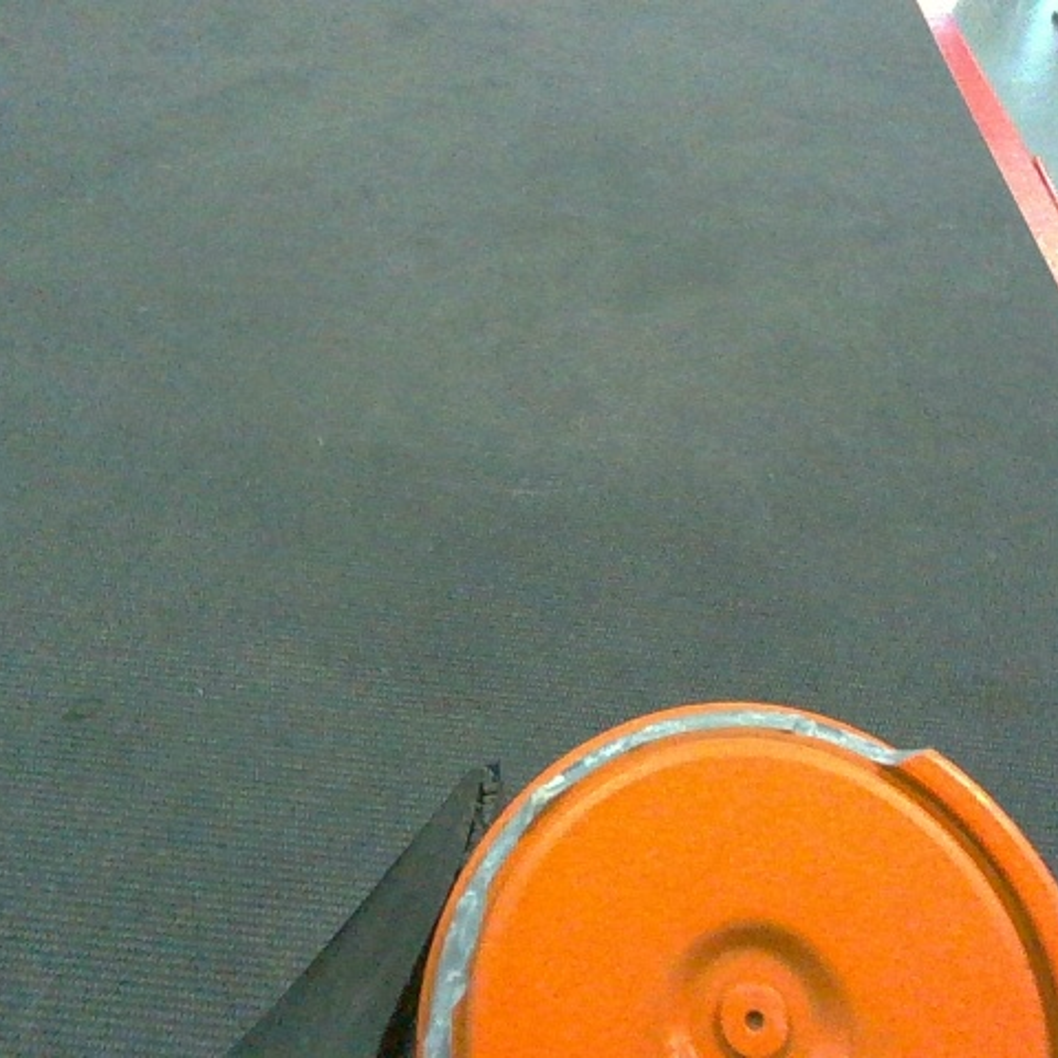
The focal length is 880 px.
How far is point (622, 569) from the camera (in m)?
0.315
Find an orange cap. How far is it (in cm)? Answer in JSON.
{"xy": [768, 895], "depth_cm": 6.3}
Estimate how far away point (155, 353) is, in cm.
38.1
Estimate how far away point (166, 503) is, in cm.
32.2
